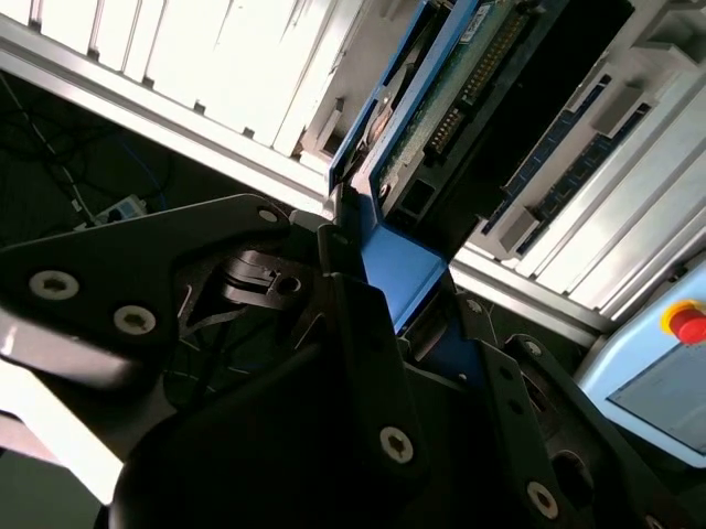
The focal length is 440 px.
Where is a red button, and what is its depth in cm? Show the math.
Location: (687, 324)
Opposite edges: (687, 309), (687, 343)
Apparent size = 343 - 309 = 34 px
Real size: about 2.9 cm
Distance = focal length * real size / apparent size = 440 * 2.9 / 34 = 37.5 cm
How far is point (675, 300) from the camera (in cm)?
37.0
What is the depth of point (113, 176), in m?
1.22
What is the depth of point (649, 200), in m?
0.36
